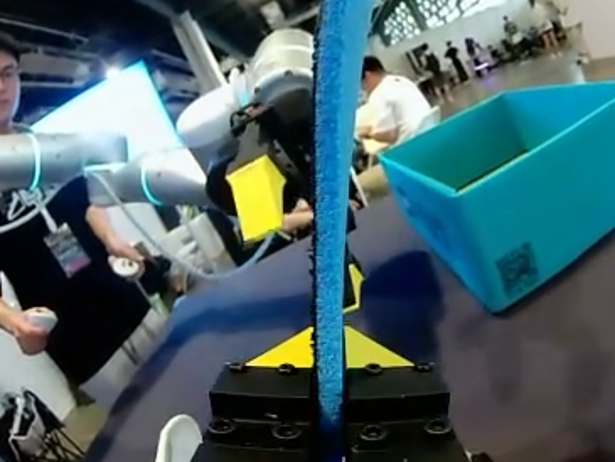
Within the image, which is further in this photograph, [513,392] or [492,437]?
[513,392]

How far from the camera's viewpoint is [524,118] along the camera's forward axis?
551 millimetres

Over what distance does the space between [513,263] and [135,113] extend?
196.3cm

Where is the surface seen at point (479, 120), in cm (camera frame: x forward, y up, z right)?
(59.9, 20.8, 32.8)

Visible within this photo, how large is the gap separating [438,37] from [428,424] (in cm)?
807.5

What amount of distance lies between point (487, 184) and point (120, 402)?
69.3 cm

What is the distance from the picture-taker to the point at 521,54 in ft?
18.311

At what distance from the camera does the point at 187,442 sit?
15.9 cm

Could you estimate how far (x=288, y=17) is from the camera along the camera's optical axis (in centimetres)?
696.1

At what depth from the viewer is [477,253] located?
30.3 cm

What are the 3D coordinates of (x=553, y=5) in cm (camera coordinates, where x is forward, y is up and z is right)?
(415.0, 386.6, 428.0)

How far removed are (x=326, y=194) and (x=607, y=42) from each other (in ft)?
20.892

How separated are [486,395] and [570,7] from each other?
6.645 m

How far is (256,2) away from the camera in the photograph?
6.306 m

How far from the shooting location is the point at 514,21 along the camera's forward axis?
17.578 feet

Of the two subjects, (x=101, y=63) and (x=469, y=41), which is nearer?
(x=101, y=63)

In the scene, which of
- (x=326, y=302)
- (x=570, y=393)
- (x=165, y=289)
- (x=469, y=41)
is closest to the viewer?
(x=326, y=302)

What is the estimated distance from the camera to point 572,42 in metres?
4.231

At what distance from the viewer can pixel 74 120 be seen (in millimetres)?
1609

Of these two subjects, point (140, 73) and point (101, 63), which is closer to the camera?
point (140, 73)

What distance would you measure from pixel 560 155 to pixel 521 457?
26.6cm

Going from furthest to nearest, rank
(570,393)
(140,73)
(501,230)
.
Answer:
(140,73) → (501,230) → (570,393)

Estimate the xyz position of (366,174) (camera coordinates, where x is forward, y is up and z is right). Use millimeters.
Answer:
(2195, 354, 371)
